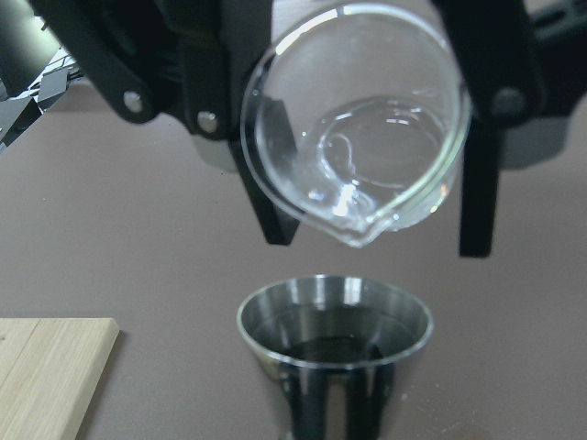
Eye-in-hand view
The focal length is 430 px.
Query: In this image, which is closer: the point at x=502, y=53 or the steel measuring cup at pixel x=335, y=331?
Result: point at x=502, y=53
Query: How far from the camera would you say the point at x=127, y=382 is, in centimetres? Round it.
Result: 32
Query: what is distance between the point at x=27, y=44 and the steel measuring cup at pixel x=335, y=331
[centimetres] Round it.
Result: 87
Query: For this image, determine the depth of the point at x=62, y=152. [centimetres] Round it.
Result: 60
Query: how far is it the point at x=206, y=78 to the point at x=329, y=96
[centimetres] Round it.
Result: 3
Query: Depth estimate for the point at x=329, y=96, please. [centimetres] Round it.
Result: 11
